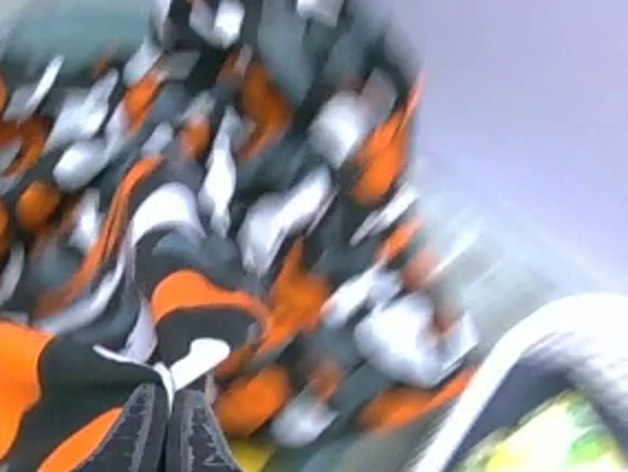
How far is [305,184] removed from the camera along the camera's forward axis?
16.26 inches

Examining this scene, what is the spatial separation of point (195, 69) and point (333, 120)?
84mm

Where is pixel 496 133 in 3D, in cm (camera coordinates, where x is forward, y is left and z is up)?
(52.1, -10.4, 5.8)

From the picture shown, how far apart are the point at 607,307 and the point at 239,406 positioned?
0.676ft

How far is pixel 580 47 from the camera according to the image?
439 millimetres

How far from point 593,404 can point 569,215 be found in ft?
0.379

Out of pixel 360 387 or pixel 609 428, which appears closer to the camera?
pixel 360 387

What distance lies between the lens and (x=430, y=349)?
429 mm

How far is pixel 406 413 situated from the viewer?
424mm

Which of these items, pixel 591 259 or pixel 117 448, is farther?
pixel 591 259

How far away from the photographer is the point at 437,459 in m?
0.413

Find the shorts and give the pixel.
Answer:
(172, 192)

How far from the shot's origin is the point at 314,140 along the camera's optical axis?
1.357 feet

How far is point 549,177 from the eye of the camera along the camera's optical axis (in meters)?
0.527

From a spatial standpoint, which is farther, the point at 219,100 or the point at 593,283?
the point at 593,283

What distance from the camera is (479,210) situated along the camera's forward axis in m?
0.570

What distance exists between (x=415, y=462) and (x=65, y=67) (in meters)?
0.286

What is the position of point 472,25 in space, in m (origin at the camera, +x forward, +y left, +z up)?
(0.464, -0.080, 0.107)
